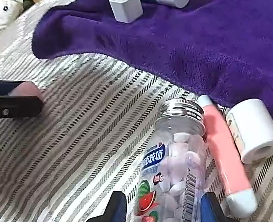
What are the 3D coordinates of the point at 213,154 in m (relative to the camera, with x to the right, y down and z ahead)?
(0.047, 0.026, 0.137)

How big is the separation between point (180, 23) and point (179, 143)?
6.13 inches

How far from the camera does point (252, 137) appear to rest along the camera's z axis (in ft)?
0.40

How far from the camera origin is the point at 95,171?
162mm

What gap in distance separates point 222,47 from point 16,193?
0.21 meters

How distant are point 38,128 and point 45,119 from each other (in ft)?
0.04

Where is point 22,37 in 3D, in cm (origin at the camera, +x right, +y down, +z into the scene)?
(-17.9, -11.7, 32.4)

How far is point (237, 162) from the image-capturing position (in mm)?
129

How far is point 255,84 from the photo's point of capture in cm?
13.5

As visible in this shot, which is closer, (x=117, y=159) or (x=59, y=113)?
(x=117, y=159)

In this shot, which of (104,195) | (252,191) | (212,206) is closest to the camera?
(212,206)

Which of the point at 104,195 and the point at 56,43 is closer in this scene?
the point at 104,195

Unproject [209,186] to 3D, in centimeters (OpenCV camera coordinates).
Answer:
(4.5, 4.7, 13.7)

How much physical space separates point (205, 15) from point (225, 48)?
0.192 feet

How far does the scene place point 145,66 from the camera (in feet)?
0.65

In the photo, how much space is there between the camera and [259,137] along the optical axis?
0.390ft

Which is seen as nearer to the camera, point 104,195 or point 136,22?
point 104,195

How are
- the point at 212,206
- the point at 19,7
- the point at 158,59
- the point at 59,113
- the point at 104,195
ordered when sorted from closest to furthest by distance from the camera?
the point at 212,206 < the point at 104,195 < the point at 158,59 < the point at 59,113 < the point at 19,7

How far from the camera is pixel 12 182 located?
17.3 cm

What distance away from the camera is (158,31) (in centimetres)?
22.9

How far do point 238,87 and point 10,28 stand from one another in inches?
15.44

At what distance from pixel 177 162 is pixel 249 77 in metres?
0.07

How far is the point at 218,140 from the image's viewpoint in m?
0.14
